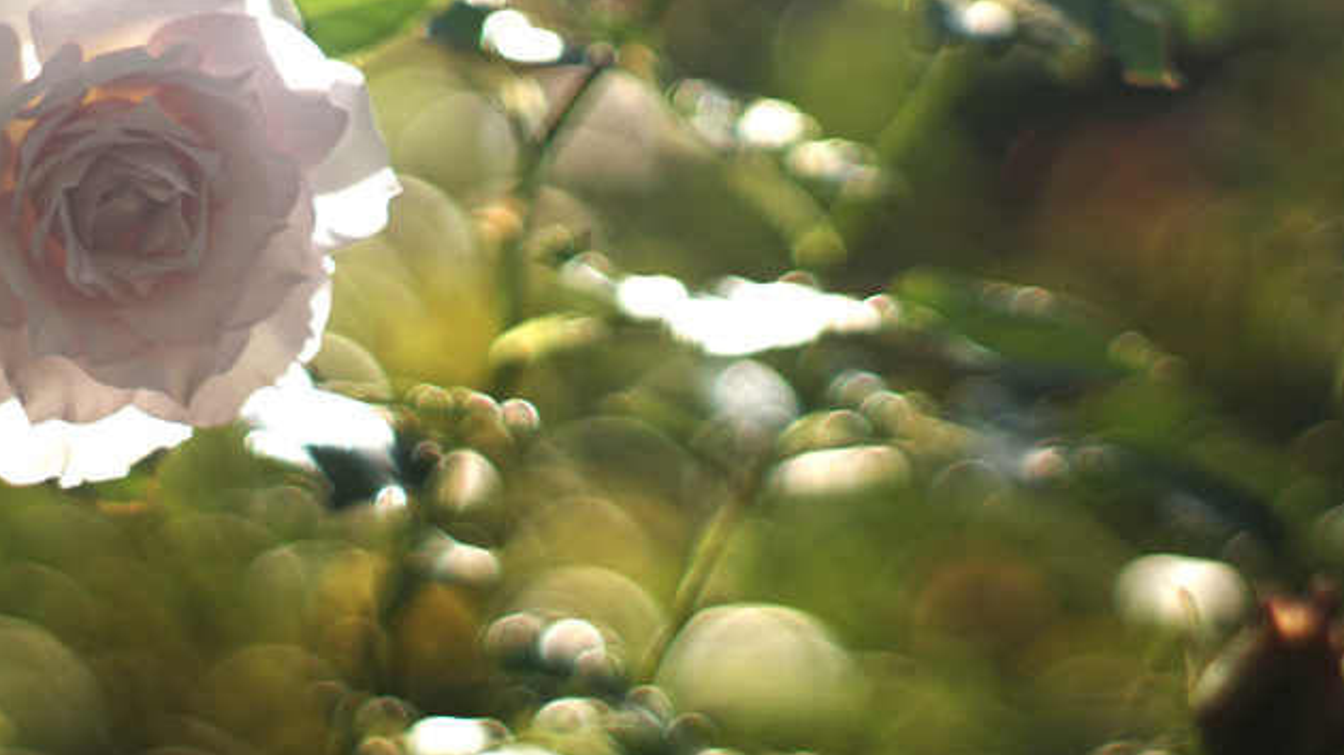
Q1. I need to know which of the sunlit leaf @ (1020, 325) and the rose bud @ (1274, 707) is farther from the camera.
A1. Out of the sunlit leaf @ (1020, 325) and the rose bud @ (1274, 707), the one further from the camera is the sunlit leaf.

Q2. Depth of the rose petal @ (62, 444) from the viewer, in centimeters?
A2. The camera is separated from the rose petal @ (62, 444) by 19.8 cm.

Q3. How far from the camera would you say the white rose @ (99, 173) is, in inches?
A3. Looking through the camera, the white rose @ (99, 173) is about 7.9 in away.

